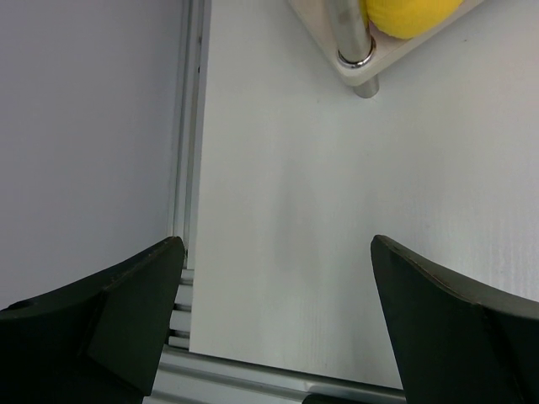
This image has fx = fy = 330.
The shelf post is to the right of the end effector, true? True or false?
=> True.
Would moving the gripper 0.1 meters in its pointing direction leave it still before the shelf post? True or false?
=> True.
